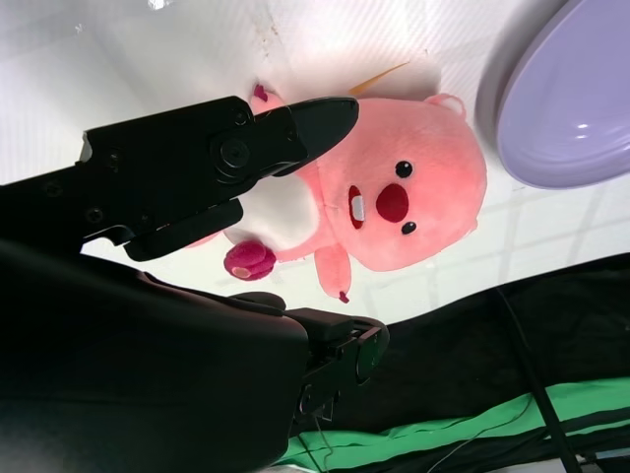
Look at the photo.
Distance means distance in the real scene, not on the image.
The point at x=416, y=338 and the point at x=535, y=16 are 26.4 inches apart.
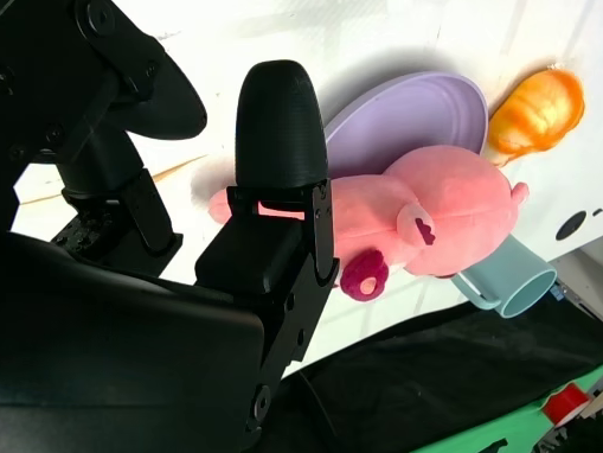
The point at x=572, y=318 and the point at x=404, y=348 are 14.8 inches apart.
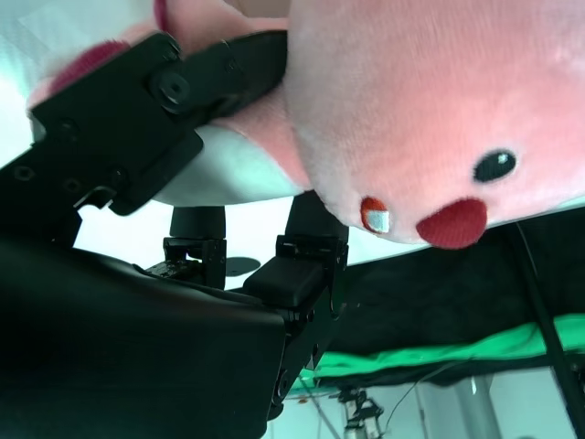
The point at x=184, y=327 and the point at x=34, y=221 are 1.3 inches apart.
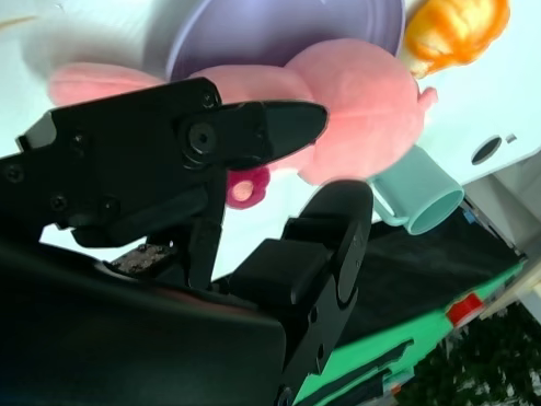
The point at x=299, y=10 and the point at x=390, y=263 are 28.2 inches apart.
